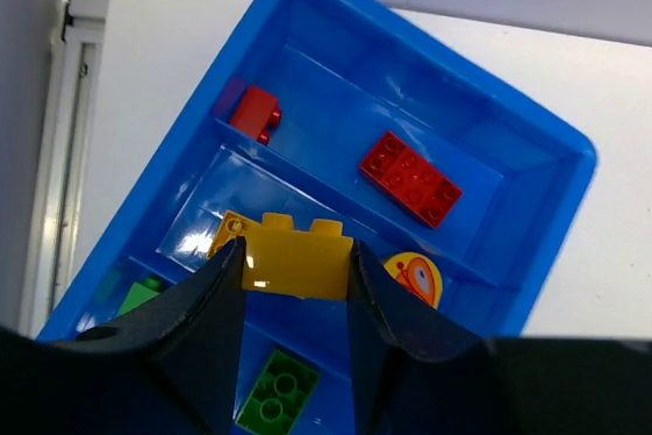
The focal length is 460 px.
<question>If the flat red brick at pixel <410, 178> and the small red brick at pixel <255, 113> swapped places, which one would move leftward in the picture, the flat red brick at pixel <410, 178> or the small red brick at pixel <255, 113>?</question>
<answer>The flat red brick</answer>
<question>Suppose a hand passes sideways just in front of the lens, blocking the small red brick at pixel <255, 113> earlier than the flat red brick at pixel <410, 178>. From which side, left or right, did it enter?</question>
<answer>Left</answer>
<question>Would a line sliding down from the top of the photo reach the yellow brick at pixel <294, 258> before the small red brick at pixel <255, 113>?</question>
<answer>No</answer>
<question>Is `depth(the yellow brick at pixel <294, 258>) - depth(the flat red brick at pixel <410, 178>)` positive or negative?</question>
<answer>Negative</answer>
